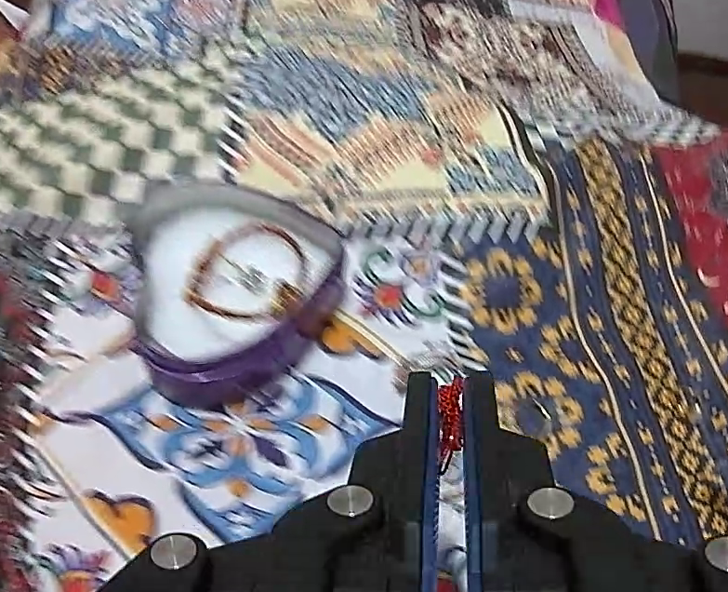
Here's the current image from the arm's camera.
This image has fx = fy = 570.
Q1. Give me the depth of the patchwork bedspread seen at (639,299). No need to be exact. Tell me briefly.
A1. Close to 29cm.

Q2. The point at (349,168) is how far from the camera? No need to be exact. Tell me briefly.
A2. 30cm or so.

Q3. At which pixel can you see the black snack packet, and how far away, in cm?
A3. I don't see a black snack packet.

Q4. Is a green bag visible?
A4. no

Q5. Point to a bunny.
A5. I can't answer that: there isn't a bunny in the photo.

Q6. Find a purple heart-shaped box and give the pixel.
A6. (244,299)

